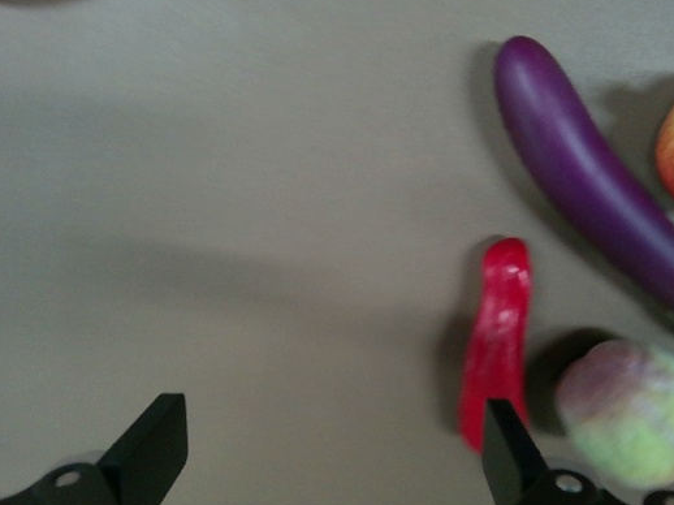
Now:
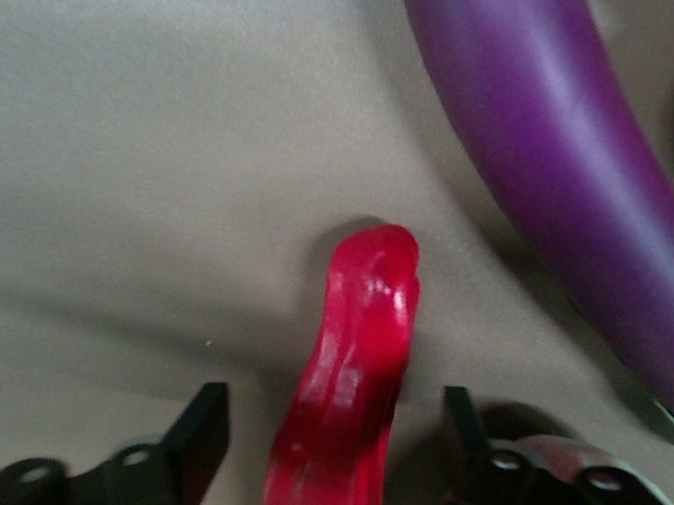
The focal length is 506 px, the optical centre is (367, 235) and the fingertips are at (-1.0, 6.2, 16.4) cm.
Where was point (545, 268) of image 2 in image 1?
[595, 249]
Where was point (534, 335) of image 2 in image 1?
[595, 287]
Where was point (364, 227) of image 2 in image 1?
[497, 240]
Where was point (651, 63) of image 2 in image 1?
[636, 134]
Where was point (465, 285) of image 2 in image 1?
[551, 263]
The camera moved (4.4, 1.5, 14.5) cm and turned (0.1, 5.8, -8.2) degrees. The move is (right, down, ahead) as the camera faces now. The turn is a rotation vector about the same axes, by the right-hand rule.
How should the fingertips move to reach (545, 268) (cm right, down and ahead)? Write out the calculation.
In image 1: (595, 249)
Lens distortion: small, but the point shifts too little to triangulate reliably
Estimated depth ≈ 15.1 cm
Right of the camera = (x - centre x) × depth / focal length = (545 - 367) × 15.1 / 506 = 5.3 cm
Down from the camera = (y - centre y) × depth / focal length = (268 - 235) × 15.1 / 506 = 1.0 cm
From the fingertips = (right, down, depth) - fingertips = (5.3, 1.0, 15.1) - (-1.0, 6.2, 16.4) = (6.3, -5.2, -1.3) cm
Between the fingers? no
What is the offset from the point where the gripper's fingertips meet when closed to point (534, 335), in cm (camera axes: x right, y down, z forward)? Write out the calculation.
In image 1: (595, 287)
Lens distortion: small, but the point shifts too little to triangulate reliably
Estimated depth ≈ 17.1 cm
Right of the camera = (x - centre x) × depth / focal length = (534 - 367) × 17.1 / 506 = 5.6 cm
Down from the camera = (y - centre y) × depth / focal length = (335 - 235) × 17.1 / 506 = 3.4 cm
From the fingertips = (right, down, depth) - fingertips = (5.6, 3.4, 17.1) - (-1.0, 6.2, 16.4) = (6.6, -2.8, 0.7) cm
Between the fingers? no
